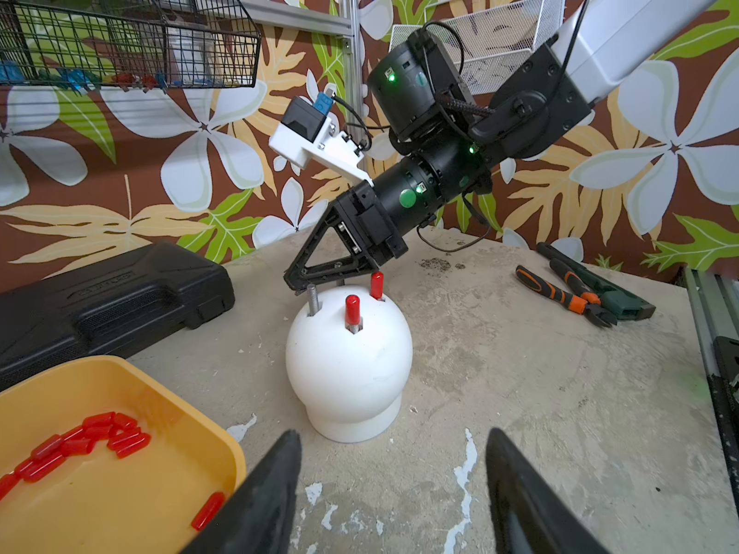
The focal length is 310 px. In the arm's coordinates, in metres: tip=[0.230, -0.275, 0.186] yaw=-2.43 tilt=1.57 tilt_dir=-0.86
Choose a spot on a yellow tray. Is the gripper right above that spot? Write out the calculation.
Yellow tray: pixel (107, 504)
Going straight down, the gripper lands: below the image
Error right in the image ≈ -0.224 m
Error up in the image ≈ 0.077 m
Image right, in the arm's axes = (cos(yaw), sin(yaw)) = (cos(-2.43), sin(-2.43)) = (-0.757, -0.653)
Image up, in the arm's axes = (-sin(yaw), cos(yaw)) = (0.653, -0.757)
Move = error right * image right + error up * image up = -0.224 * (-0.757, -0.653) + 0.077 * (0.653, -0.757) = (0.220, 0.088) m
Goal = tip + move = (0.230, -0.275) + (0.220, 0.088) = (0.450, -0.187) m
Distance to move = sqrt(0.220^2 + 0.088^2) = 0.237 m
Lined up (within 0.02 m)? 0.237 >= 0.02, so no
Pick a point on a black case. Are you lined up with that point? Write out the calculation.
Black case: pixel (104, 308)
Going straight down, the gripper lands: below the image
Error right in the image ≈ -0.338 m
Error up in the image ≈ 0.243 m
Image right, in the arm's axes = (cos(yaw), sin(yaw)) = (cos(-2.43), sin(-2.43)) = (-0.757, -0.653)
Image up, in the arm's axes = (-sin(yaw), cos(yaw)) = (0.653, -0.757)
Move = error right * image right + error up * image up = -0.338 * (-0.757, -0.653) + 0.243 * (0.653, -0.757) = (0.415, 0.037) m
Goal = tip + move = (0.230, -0.275) + (0.415, 0.037) = (0.645, -0.238) m
Distance to move = sqrt(0.415^2 + 0.037^2) = 0.417 m
Lined up (within 0.02 m)? 0.417 >= 0.02, so no
